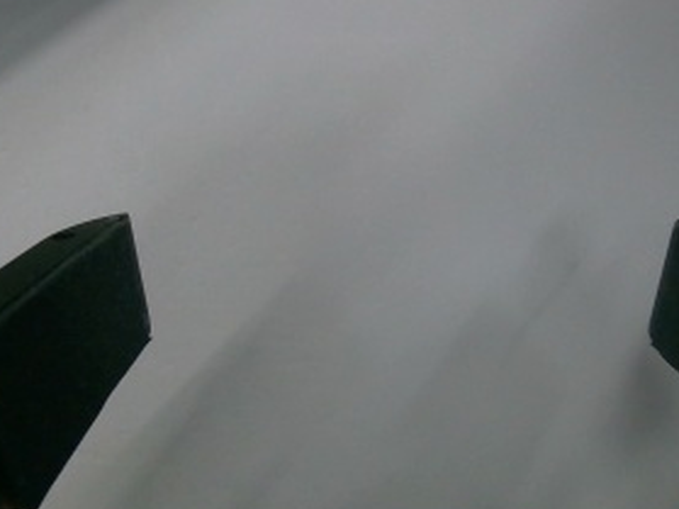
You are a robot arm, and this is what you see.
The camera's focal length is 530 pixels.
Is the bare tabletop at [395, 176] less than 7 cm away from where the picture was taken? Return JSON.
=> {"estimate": false}
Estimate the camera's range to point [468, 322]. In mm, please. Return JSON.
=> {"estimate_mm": 120}
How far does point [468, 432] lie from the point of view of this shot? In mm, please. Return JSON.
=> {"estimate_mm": 110}
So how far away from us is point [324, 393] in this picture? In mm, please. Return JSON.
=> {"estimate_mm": 117}
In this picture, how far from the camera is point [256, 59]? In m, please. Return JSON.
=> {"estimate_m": 0.159}
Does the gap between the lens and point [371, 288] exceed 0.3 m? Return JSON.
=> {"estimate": false}
